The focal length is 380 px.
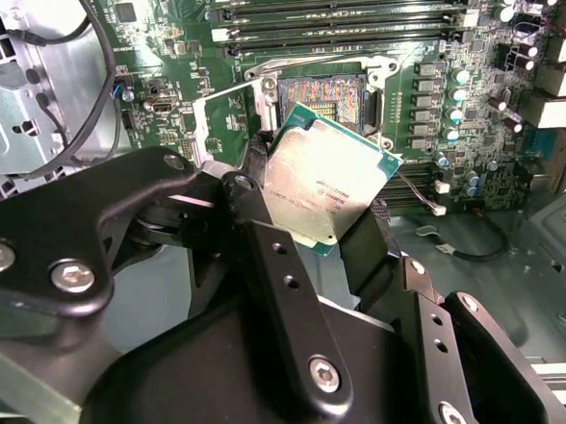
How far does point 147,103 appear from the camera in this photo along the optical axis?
25.8 cm

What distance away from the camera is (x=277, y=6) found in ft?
0.757

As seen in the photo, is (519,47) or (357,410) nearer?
(357,410)

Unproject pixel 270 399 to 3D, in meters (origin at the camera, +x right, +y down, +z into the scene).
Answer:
(-0.002, 0.031, 0.062)

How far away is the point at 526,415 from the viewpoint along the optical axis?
79 mm

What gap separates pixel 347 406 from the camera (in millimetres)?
61

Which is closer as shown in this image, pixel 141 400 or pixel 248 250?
pixel 141 400

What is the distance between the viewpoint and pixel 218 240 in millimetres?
112

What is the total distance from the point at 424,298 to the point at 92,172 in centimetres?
8.6

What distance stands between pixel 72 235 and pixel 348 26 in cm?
22.1

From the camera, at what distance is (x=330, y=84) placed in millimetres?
255

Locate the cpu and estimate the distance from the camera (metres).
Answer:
(331,183), 0.141 metres

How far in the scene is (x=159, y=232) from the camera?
0.108 metres

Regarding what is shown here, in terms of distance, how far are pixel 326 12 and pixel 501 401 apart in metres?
0.223

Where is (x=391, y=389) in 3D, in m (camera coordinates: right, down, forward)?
(0.021, 0.035, 0.074)

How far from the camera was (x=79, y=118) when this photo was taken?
286 mm

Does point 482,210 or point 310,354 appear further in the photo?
point 482,210

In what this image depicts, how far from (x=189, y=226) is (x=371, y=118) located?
0.193m
